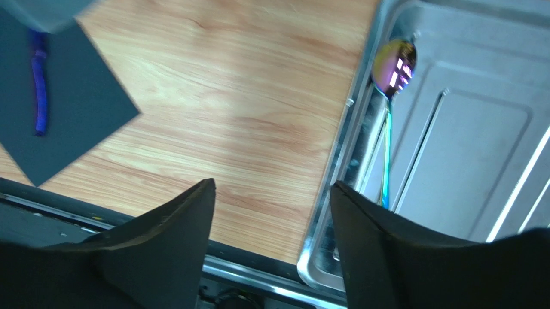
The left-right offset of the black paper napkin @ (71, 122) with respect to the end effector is 24.8 centimetres to the left.
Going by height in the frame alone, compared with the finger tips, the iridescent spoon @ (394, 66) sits higher.
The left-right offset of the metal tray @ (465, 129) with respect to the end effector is 19.5 centimetres to the right.
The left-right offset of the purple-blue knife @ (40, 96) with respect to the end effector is 28.3 centimetres to the left.
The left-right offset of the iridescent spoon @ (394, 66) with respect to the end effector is 11.5 centimetres to the right.
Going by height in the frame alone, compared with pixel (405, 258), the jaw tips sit higher.
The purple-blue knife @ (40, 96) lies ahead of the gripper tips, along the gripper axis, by 18.5 centimetres.
